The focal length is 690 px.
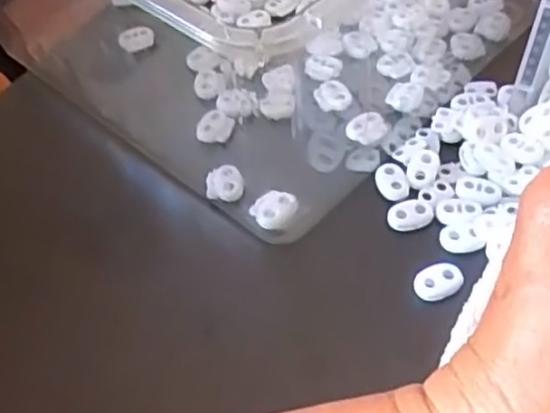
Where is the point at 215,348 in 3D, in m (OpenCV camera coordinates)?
(-0.029, 0.068, 0.336)

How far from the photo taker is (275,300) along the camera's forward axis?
0.341 metres

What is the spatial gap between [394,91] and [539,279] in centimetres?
22.9

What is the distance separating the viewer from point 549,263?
18.2cm

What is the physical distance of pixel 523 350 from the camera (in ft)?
0.590

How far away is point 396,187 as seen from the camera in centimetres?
35.4

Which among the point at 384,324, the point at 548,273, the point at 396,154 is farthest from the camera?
the point at 396,154

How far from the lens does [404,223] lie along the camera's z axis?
0.339 m

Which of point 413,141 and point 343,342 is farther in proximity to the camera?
point 413,141

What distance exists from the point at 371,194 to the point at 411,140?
0.148ft

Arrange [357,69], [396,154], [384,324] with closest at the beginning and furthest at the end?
[384,324]
[396,154]
[357,69]

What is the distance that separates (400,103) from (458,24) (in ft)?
0.266

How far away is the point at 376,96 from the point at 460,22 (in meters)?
0.087

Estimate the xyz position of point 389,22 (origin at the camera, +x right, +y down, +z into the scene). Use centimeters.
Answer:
(7.2, -11.6, 43.6)

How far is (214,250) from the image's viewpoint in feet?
1.163

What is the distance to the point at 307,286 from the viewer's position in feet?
1.118

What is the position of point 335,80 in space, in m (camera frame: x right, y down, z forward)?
(0.035, -0.074, 0.405)

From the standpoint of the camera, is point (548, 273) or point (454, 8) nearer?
point (548, 273)

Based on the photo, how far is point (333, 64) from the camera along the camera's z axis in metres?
0.411

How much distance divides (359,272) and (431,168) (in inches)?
2.64

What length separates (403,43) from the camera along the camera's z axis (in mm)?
421

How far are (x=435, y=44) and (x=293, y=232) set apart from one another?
15.8cm
